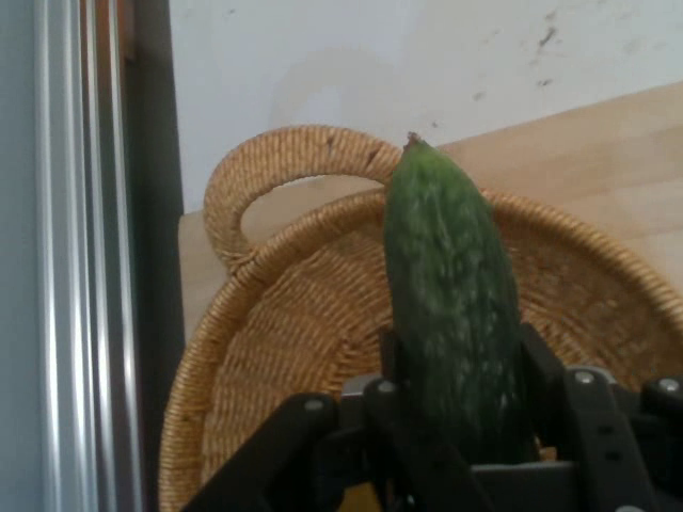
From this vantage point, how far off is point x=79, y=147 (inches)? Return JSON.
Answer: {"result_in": 19.0}
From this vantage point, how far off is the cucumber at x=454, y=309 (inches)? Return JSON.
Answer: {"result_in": 6.1}
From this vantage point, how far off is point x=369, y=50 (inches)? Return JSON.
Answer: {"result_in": 15.6}
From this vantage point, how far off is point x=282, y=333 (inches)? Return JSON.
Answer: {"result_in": 13.6}
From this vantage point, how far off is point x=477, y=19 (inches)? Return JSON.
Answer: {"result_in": 14.4}
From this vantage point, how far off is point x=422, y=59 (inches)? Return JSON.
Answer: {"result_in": 14.9}
